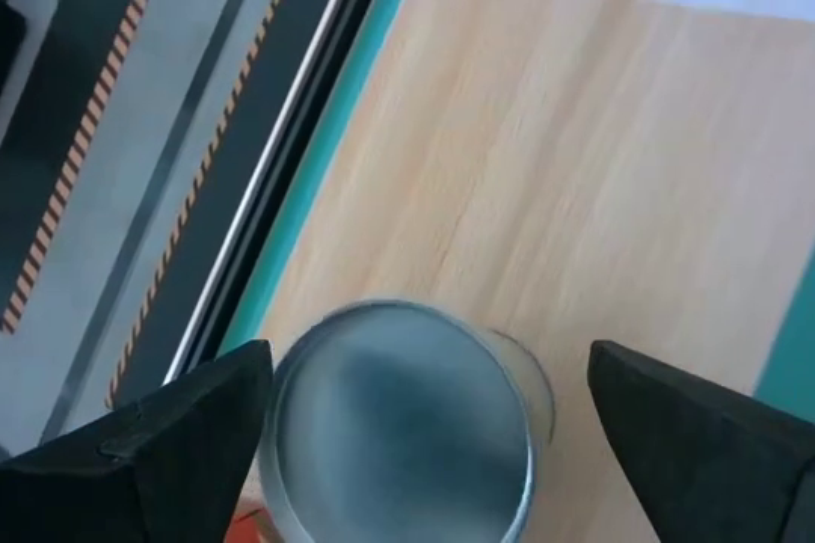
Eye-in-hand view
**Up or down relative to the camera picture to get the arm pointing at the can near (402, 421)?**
Down.

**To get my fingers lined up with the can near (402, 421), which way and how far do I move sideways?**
Left: 0.007 meters.

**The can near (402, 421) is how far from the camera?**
Approx. 0.116 meters.

